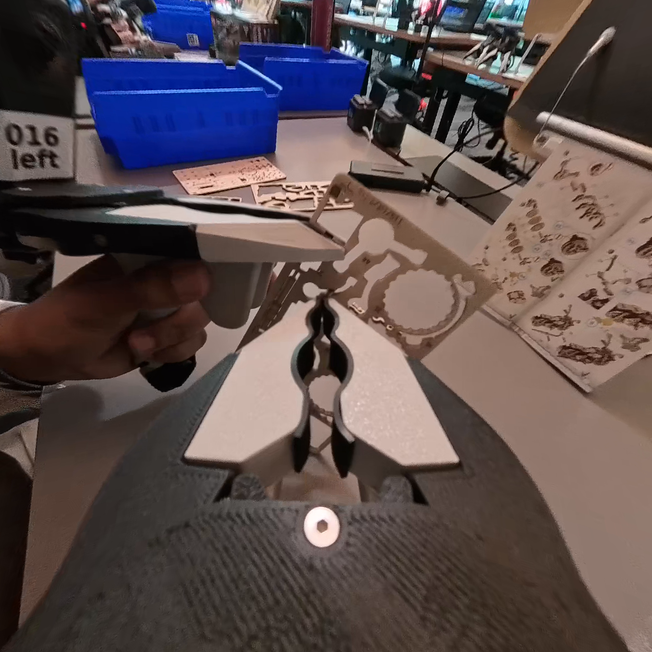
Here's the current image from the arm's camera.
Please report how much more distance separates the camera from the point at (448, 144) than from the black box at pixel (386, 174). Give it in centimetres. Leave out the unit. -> 183.6
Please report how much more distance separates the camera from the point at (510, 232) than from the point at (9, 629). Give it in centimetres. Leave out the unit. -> 16.0
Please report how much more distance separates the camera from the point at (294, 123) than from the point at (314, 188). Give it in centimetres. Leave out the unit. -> 21.2
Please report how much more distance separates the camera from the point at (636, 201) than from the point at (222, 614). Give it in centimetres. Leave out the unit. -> 20.8
